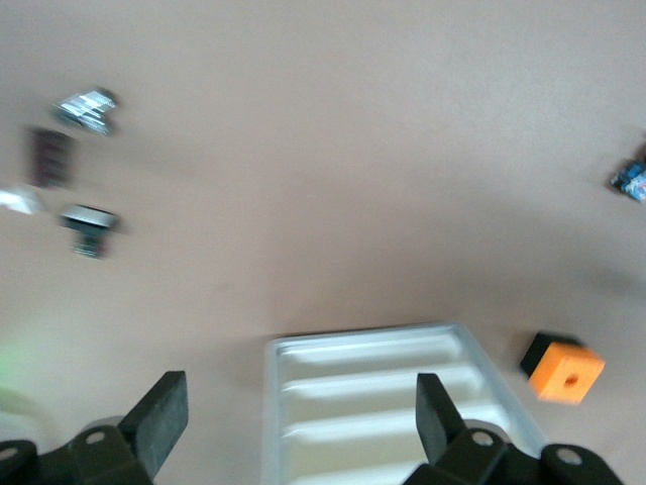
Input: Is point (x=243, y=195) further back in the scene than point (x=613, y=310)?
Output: No
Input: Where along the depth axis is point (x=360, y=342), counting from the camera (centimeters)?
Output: 56.8
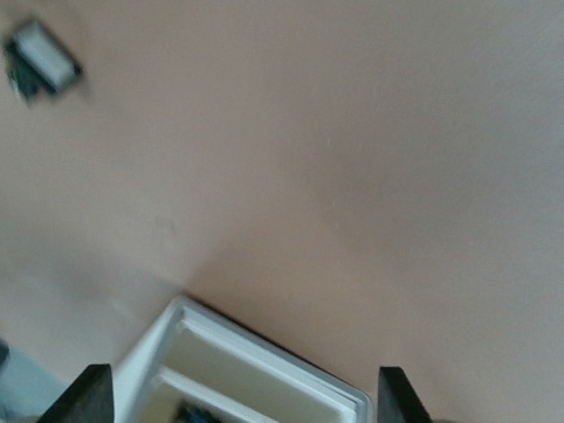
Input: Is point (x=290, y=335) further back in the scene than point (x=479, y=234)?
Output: Yes
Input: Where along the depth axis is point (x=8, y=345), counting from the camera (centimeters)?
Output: 76.6
